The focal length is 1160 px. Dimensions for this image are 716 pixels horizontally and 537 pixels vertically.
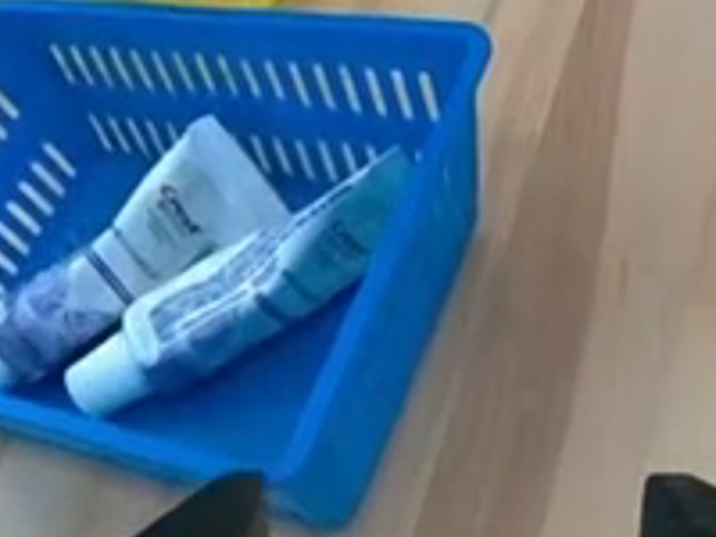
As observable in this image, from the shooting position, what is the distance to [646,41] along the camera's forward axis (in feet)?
1.027

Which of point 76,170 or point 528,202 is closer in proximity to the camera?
point 528,202

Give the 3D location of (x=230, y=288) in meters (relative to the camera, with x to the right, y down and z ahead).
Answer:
(-0.031, 0.005, 0.281)

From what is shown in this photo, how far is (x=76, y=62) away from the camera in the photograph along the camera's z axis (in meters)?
0.318

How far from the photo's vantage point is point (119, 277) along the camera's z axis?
0.295m

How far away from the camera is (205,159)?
0.982 ft

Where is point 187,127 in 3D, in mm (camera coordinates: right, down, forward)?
(-47, -38, 320)

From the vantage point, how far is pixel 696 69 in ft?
0.990

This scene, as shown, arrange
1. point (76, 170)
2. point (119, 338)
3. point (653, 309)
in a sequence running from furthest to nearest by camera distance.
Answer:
point (76, 170) > point (119, 338) > point (653, 309)

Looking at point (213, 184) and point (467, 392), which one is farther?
point (213, 184)

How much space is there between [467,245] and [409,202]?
5.7 centimetres

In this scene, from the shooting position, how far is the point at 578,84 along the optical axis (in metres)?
0.312

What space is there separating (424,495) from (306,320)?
59 millimetres

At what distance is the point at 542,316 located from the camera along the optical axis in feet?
0.899

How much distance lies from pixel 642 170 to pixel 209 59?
11.2cm

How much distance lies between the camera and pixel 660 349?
259 millimetres

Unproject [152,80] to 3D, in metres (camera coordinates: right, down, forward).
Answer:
(-0.055, -0.050, 0.313)

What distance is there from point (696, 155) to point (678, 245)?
0.088ft

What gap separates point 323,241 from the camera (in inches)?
10.80

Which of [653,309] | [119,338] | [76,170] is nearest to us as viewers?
[653,309]

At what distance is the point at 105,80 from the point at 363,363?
135mm

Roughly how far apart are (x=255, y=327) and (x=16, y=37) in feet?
0.355
